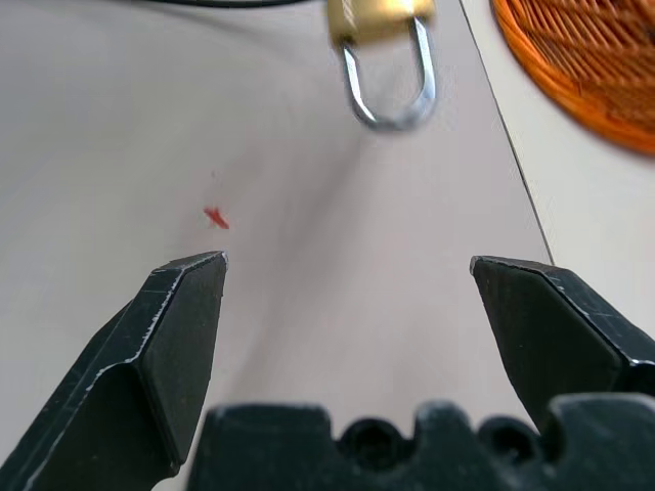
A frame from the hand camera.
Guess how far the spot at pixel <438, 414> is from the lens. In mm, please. 51 mm
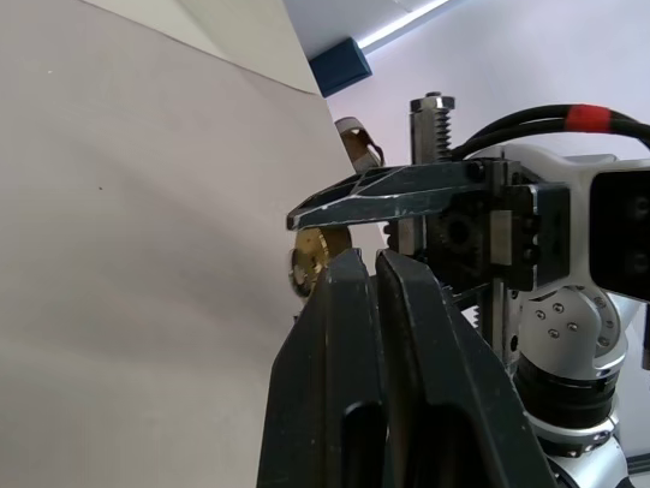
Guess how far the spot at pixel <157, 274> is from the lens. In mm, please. 253 mm
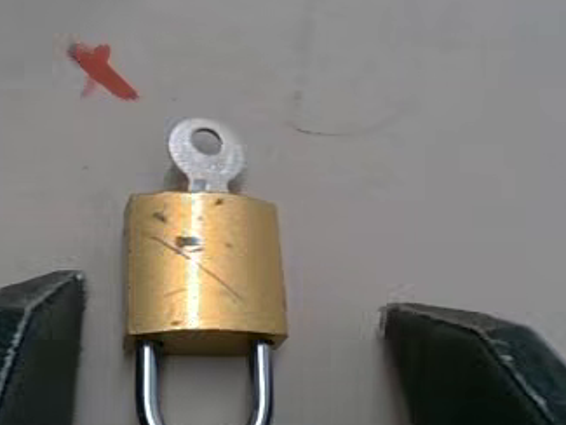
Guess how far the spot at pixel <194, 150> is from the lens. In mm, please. 114 mm
